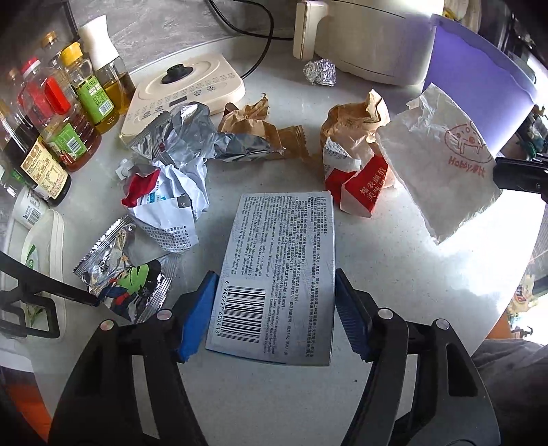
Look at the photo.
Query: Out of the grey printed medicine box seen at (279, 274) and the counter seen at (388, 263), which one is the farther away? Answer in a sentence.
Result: My answer is the counter.
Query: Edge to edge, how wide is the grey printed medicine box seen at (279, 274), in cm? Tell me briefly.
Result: 6.2 centimeters wide.
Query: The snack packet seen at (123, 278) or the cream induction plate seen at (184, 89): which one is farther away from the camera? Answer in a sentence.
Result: The more distant is the cream induction plate.
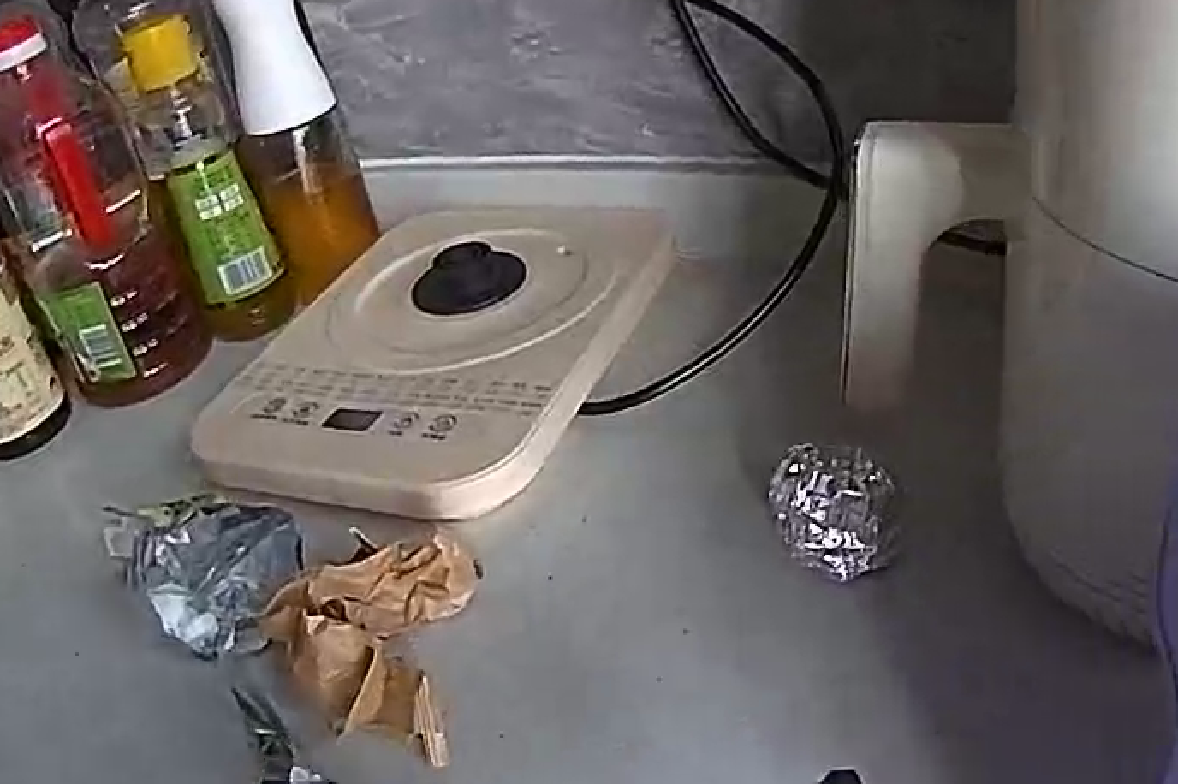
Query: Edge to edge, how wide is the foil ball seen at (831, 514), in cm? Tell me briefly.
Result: 4.3 centimeters wide.
